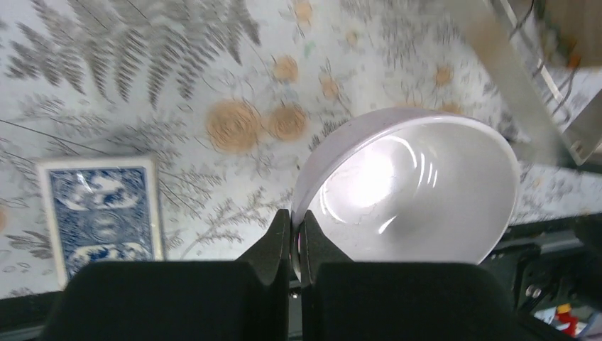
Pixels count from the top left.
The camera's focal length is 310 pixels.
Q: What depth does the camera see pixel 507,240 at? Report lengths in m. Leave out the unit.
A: 0.328
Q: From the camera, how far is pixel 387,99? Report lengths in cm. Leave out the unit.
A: 25.3
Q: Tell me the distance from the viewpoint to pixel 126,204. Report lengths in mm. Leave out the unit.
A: 201
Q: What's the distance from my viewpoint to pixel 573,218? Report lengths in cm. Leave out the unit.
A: 34.8
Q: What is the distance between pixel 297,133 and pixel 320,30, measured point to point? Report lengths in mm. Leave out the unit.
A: 79
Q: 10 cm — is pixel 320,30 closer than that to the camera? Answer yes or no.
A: No.
